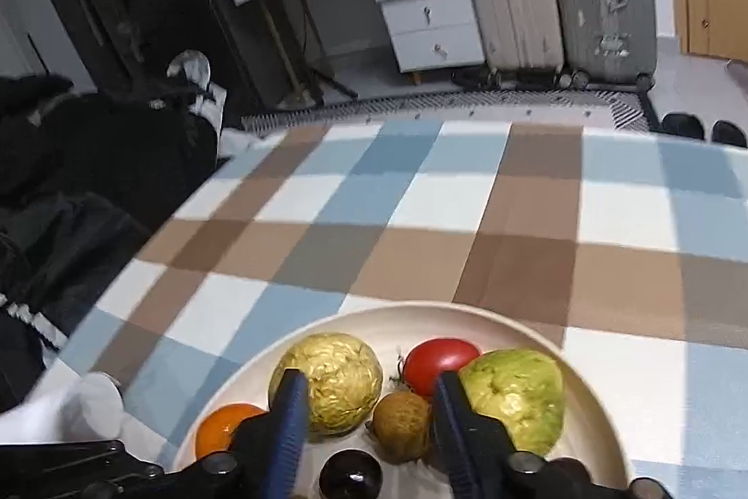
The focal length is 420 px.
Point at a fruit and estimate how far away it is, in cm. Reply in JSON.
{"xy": [516, 387], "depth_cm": 14.1}
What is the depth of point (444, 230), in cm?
29.0
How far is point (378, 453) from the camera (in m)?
0.188
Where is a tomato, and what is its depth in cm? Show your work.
Location: (444, 353)
Edges: (407, 384), (461, 339)
Apparent span = √((461 − 407)² + (384 − 339)²) = 70 px
Actual span ≈ 3.2 cm
Distance = focal length × actual span ÷ apparent span = 420 × 3.2 ÷ 70 = 19.2 cm
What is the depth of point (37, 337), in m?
0.517
